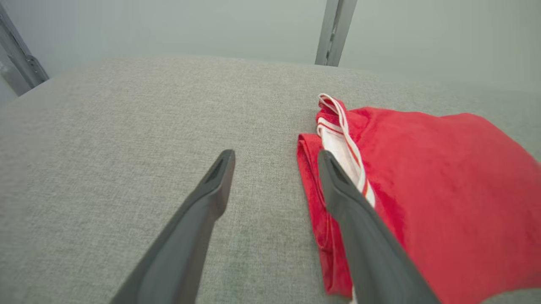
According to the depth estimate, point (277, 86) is 28.8 centimetres from the camera.
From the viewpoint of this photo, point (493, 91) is 33.8 centimetres away.
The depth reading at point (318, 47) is 63.1 centimetres.
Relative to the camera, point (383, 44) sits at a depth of 61.4 centimetres.
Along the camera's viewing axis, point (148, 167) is 17.6 centimetres out.
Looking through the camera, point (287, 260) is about 13.4 centimetres away.
